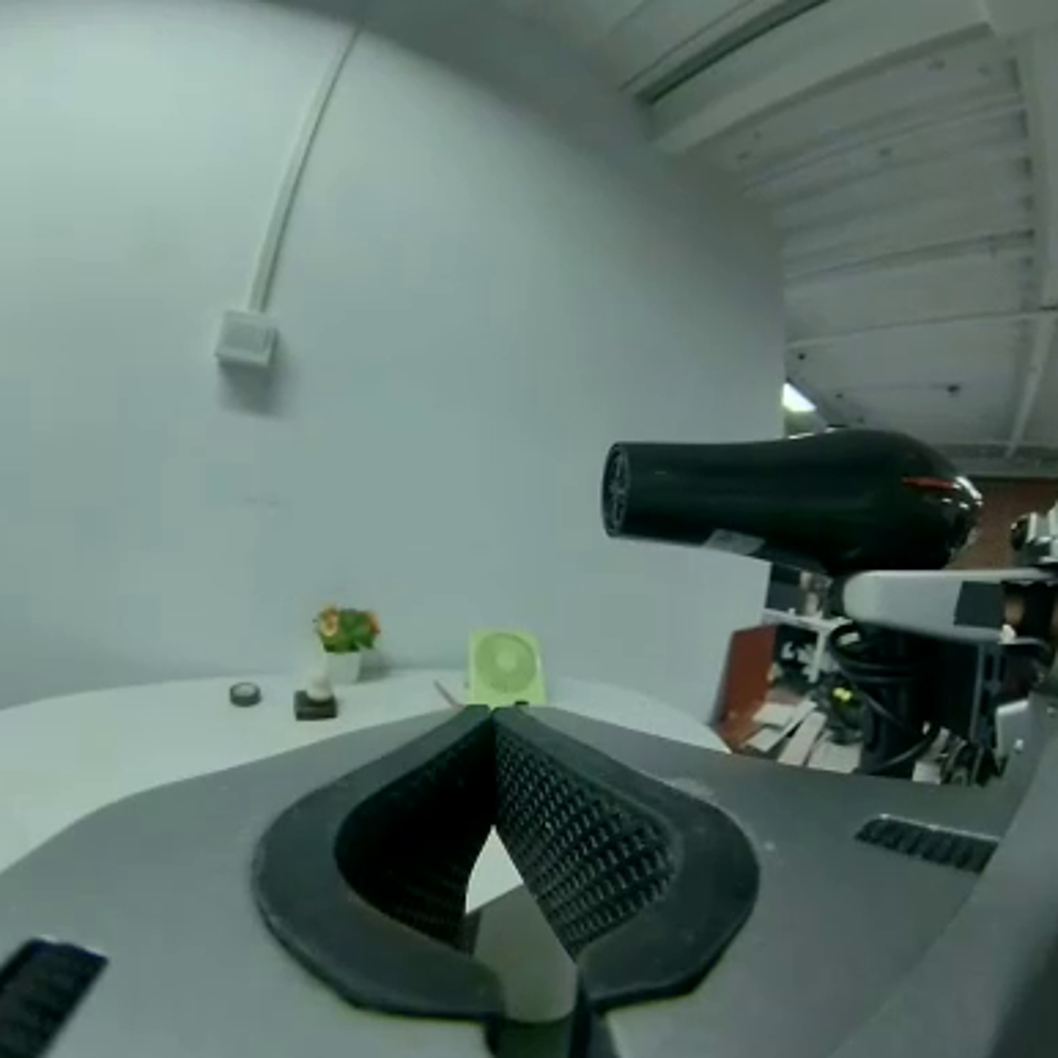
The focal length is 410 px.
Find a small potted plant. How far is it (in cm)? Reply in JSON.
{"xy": [343, 634], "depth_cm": 67.5}
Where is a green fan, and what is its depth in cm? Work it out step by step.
Position in the image: (505, 667)
Edge pixels: (467, 667), (541, 667)
Size in the image = 541 - 467 = 74 px
Actual size: about 13.2 cm
Distance from the camera = focal length * actual size / size in the image = 410 * 13.2 / 74 = 73.1 cm
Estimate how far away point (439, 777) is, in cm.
8.2
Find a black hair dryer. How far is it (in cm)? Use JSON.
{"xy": [785, 491], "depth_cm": 16.2}
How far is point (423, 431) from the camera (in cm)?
79.0
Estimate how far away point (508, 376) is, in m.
0.868
